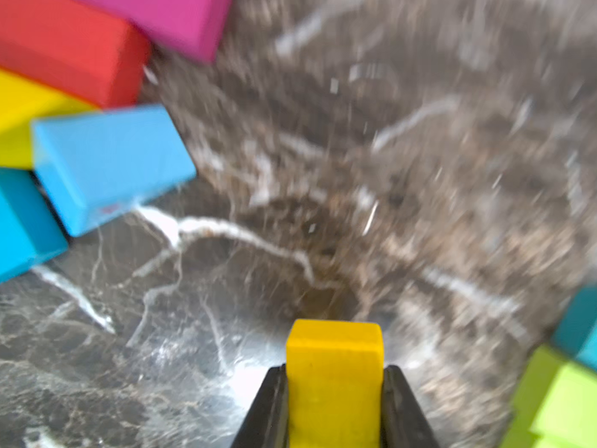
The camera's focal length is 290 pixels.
| the yellow block at <333, 376> depth value | 84 mm. |
| d(the blue block at <112, 162>, the red block at <36, 38>) | 45 mm. |
| the blue block at <112, 162> depth value | 103 mm. |
